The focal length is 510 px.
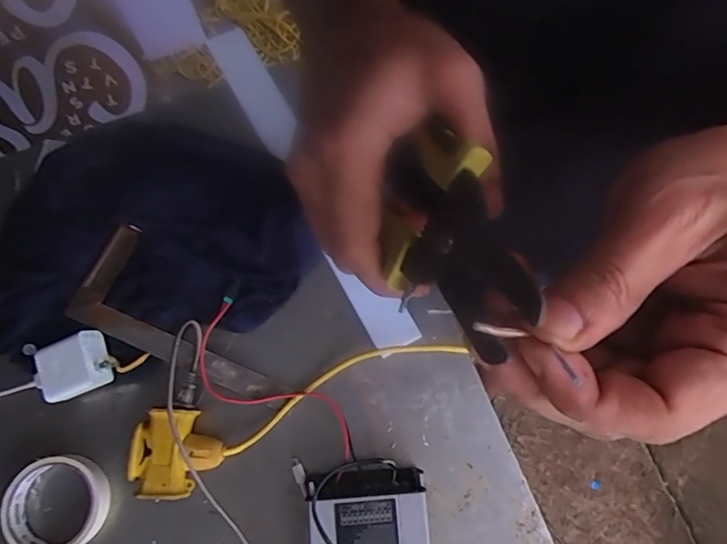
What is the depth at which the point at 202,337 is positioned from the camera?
1.772ft

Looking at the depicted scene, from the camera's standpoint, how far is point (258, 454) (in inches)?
20.45

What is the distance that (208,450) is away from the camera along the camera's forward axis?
503 mm

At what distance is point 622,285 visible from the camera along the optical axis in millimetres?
149

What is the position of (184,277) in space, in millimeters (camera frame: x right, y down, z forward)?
(-192, 6, 547)

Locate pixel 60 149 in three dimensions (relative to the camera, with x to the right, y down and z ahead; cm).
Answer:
(-36.2, -14.7, 61.1)

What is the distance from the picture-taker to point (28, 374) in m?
0.544

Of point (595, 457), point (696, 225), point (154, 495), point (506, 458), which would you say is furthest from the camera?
point (595, 457)

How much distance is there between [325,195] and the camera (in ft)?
0.701

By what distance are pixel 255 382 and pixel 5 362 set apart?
0.271 metres

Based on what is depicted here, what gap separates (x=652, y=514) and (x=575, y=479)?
207 mm

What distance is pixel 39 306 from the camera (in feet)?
1.721

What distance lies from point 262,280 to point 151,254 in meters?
0.120

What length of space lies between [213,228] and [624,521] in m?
1.225

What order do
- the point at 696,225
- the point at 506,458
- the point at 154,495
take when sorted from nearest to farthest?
the point at 696,225, the point at 154,495, the point at 506,458

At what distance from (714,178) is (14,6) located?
55.91 inches

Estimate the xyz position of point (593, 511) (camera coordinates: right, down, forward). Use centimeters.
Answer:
(54.9, 57.2, 122.7)

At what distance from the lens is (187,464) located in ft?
1.584

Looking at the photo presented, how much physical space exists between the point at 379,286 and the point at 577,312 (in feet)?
0.282

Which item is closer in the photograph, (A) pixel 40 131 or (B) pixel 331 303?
(B) pixel 331 303

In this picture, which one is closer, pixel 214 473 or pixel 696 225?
pixel 696 225

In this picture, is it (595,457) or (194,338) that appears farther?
(595,457)

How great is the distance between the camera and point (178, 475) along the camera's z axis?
49.2 centimetres
